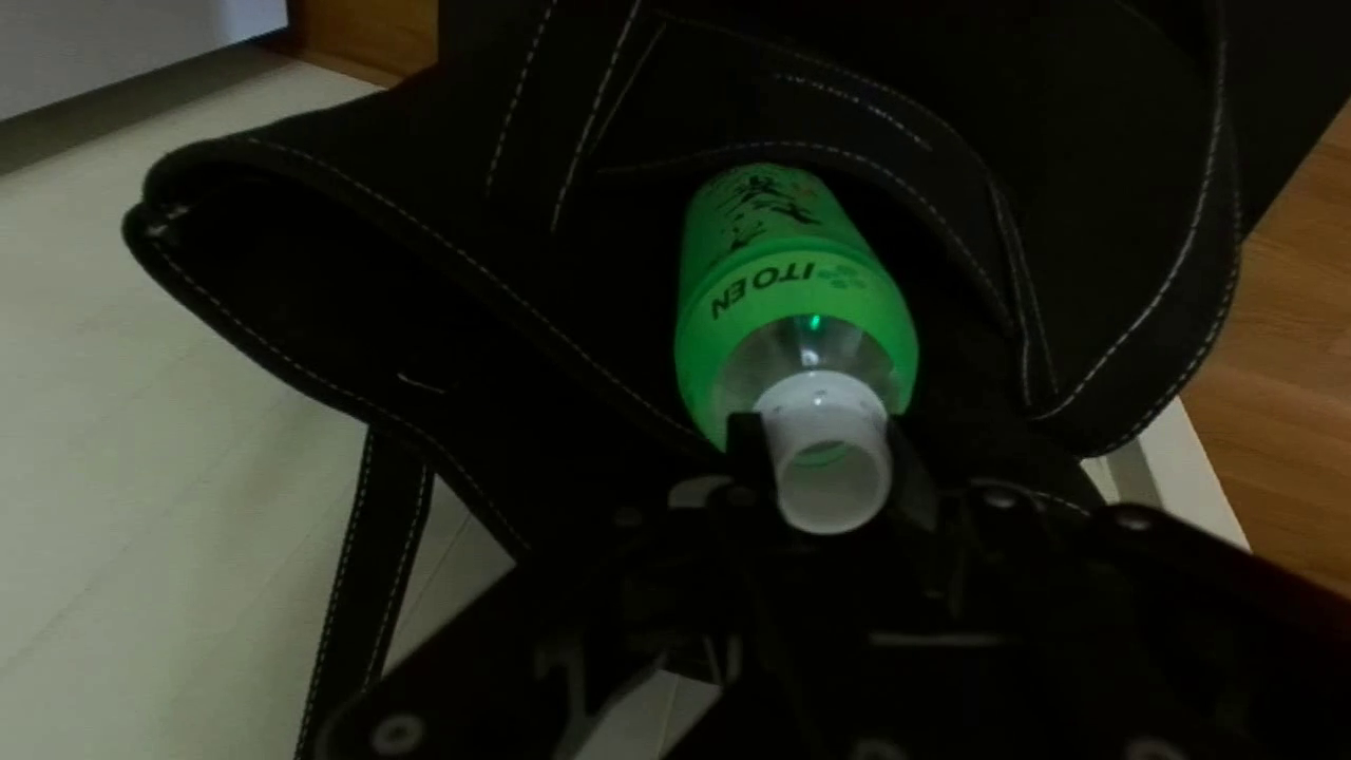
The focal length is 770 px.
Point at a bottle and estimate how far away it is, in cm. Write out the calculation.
Position in the image: (795, 328)
Opposite edges: (676, 340), (917, 357)
Size in pixels = sqrt((917 - 676)^2 + (357 - 340)^2) = 242 px
Real size ≈ 6.3 cm
Depth = focal length * real size / size in pixels = 770 * 6.3 / 242 = 20.0 cm
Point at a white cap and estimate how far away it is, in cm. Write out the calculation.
Position in the image: (823, 413)
Opposite edges: (810, 371), (851, 529)
Size in pixels = sqrt((851 - 810)^2 + (529 - 371)^2) = 163 px
Real size ≈ 3.6 cm
Depth = focal length * real size / size in pixels = 770 * 3.6 / 163 = 17.0 cm
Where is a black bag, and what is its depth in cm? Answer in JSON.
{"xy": [415, 239], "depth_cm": 25.5}
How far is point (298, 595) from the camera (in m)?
0.47
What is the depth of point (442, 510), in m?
0.56
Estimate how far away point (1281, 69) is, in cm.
42.8
